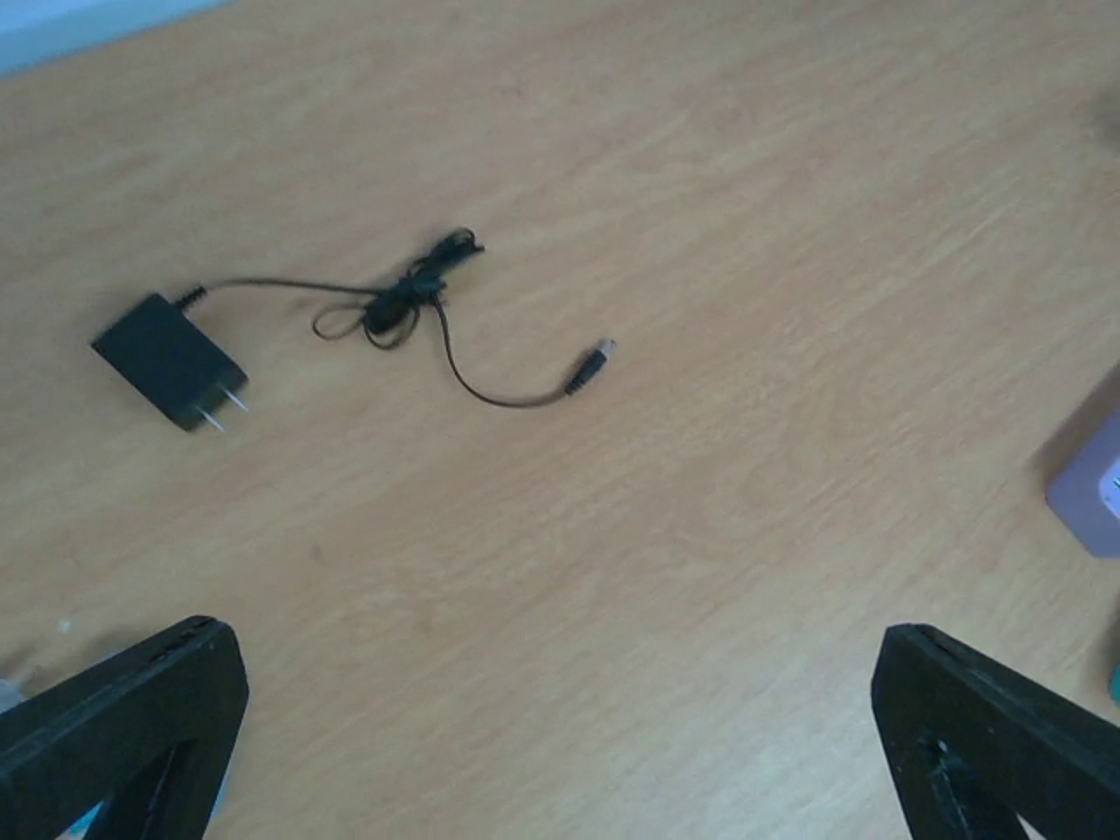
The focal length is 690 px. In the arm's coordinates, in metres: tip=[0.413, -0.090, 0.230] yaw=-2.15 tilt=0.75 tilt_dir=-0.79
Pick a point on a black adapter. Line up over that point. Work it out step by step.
Black adapter: at (167, 359)
Where the gripper would land: (463, 624)
Error right in the image ≈ -0.128 m
Error up in the image ≈ 0.103 m
Image right, in the arm's axes = (cos(yaw), sin(yaw)) = (cos(-2.15), sin(-2.15)) = (-0.547, -0.837)
Image up, in the arm's axes = (-sin(yaw), cos(yaw)) = (0.837, -0.547)
Move = error right · image right + error up · image up = -0.128 · (-0.547, -0.837) + 0.103 · (0.837, -0.547) = (0.156, 0.051) m
Goal = tip + move = (0.413, -0.090) + (0.156, 0.051) = (0.569, -0.039) m
Length of the move = √(0.156² + 0.051²) = 0.164 m
Lined up already (within 0.02 m)? 0.164 ≥ 0.02, so no
